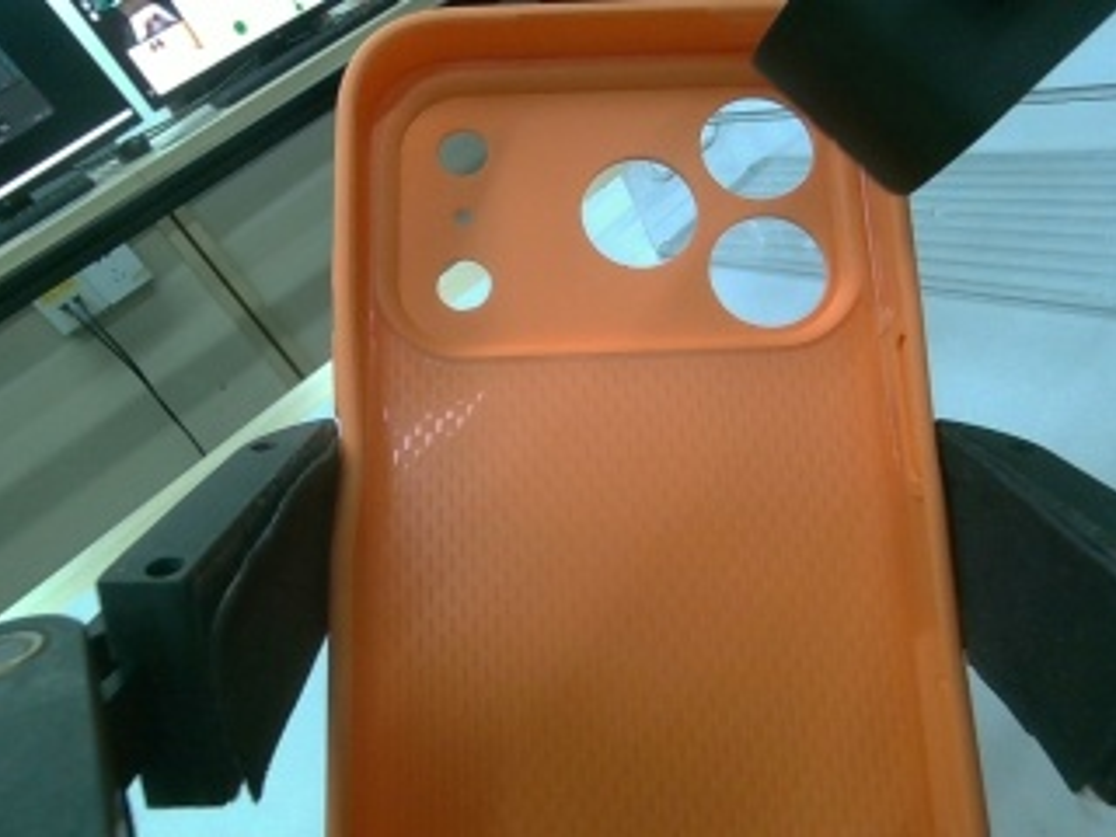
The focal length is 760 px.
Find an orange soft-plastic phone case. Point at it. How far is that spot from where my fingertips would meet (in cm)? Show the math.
Where the fingertips would meet: at (623, 469), depth ≈ 11.4 cm
Orange soft-plastic phone case: at (646, 636), depth ≈ 9.0 cm
Ahead = object depth - fingertip depth = 9.0 - 11.4 = -2.4 cm
Right of the fingertips ≈ 0.1 cm
Down from the fingertips ≈ 1.8 cm
Total distance = √(ahead² + right² + down²) = √((-2.4)² + 0.1² + 1.8²) = 3.0 cm
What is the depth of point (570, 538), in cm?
9.3
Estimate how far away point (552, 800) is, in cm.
8.7
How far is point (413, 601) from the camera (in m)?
0.09
